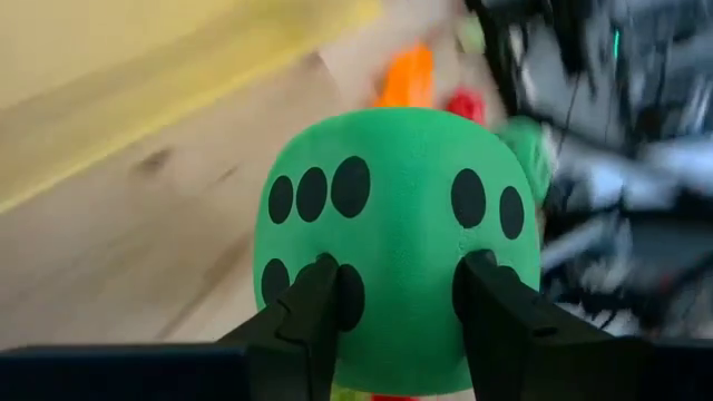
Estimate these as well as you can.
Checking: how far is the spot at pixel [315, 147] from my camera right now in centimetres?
Around 11.1 centimetres

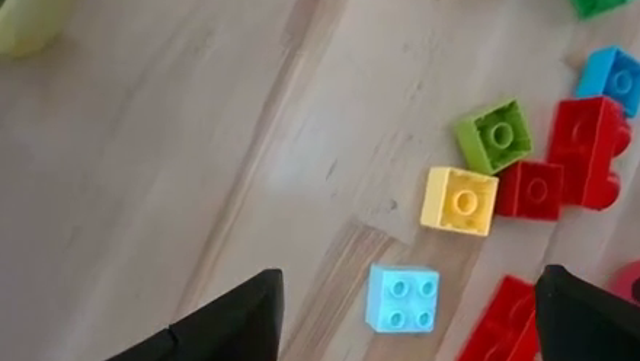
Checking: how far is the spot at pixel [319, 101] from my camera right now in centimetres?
Around 24.0 centimetres

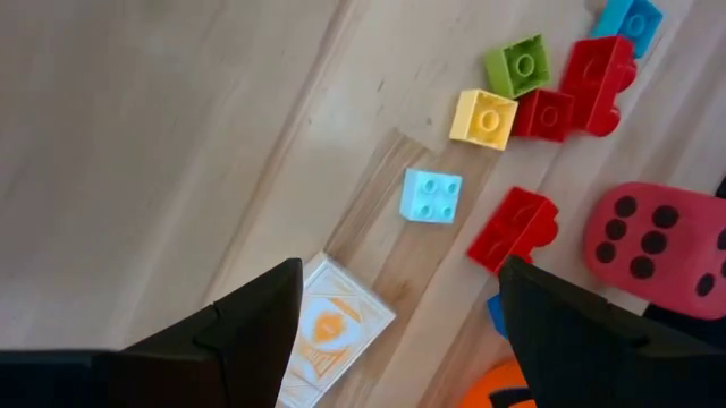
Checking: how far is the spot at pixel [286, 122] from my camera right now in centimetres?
Around 21.6 centimetres

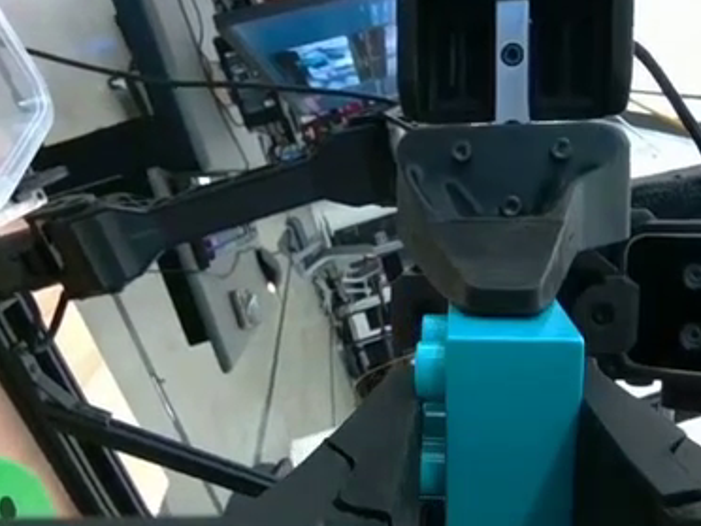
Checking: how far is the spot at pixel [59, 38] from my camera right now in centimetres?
Around 288.0 centimetres

